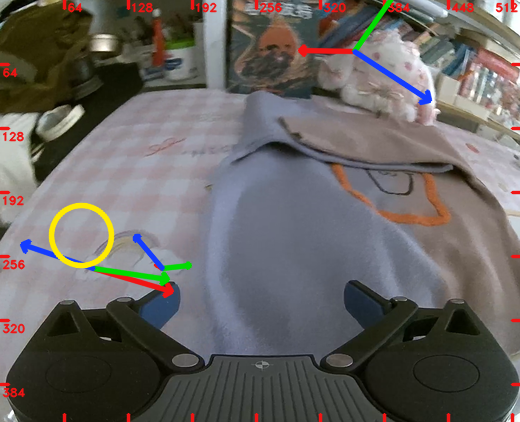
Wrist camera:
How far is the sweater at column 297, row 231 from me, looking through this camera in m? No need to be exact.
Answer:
0.22 m.
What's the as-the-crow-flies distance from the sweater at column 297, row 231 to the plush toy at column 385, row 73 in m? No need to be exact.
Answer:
0.39 m.
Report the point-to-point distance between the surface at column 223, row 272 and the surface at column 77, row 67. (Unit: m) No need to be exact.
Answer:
0.48 m.
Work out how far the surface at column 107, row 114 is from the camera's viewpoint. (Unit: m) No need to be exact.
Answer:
0.42 m.
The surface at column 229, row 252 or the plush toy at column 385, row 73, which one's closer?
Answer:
The surface at column 229, row 252.
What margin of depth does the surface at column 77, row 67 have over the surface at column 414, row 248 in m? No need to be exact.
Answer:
0.15 m.
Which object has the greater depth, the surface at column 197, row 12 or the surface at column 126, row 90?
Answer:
The surface at column 197, row 12.
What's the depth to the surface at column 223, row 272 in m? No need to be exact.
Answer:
0.19 m.
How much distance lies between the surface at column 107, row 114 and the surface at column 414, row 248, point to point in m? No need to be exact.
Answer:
0.53 m.
